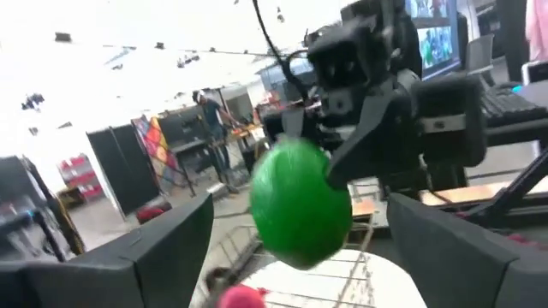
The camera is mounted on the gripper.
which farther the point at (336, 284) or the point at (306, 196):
point at (336, 284)
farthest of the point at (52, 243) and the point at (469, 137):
point at (52, 243)
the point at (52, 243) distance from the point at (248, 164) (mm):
2640
